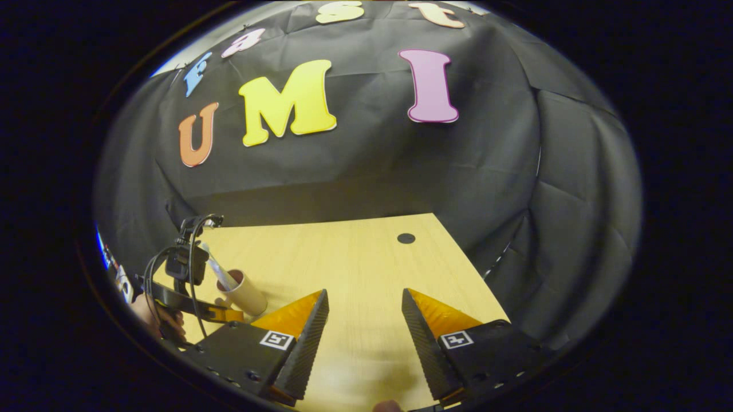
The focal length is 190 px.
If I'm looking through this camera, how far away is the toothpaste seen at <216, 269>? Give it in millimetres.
246mm from the camera.
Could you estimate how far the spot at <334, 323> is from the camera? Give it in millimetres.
Its depth is about 301mm.
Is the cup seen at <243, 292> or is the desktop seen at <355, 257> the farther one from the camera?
The desktop lies farther out.
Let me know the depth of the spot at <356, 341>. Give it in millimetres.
The spot at <356, 341> sits about 262mm away.
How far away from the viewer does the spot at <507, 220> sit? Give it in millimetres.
I'd say 645mm.
